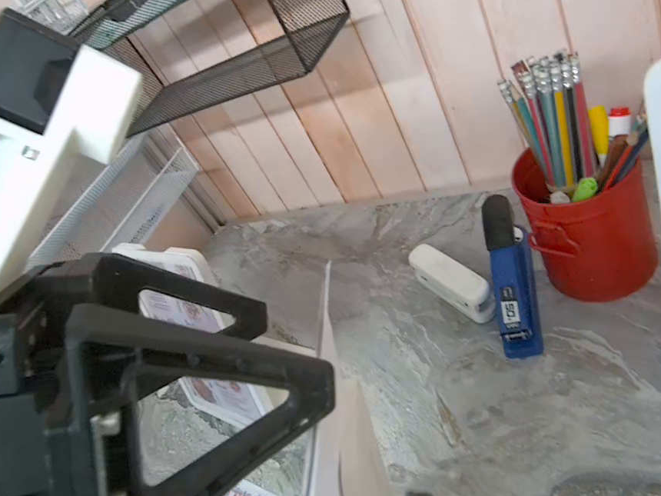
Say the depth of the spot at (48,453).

13.3 cm

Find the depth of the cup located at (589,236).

43.2 cm

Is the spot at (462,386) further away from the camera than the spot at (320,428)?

yes

